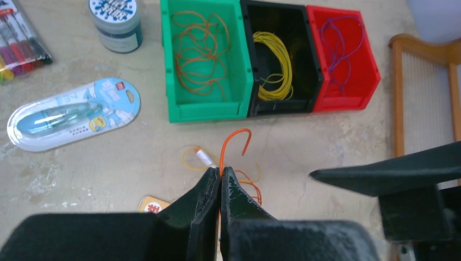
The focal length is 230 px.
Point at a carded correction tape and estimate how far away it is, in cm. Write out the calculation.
Pixel: (97, 108)
Opposite edges: (65, 92), (81, 139)
Apparent span = √((81 − 65)² + (139 − 92)²) = 50 px
Actual span ≈ 7.3 cm
Distance = focal length × actual span / apparent span = 230 × 7.3 / 50 = 33.6 cm
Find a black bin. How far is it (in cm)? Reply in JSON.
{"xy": [280, 19], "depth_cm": 41.0}
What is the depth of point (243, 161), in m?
0.385
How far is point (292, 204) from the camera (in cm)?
39.2
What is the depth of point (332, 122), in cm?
45.3
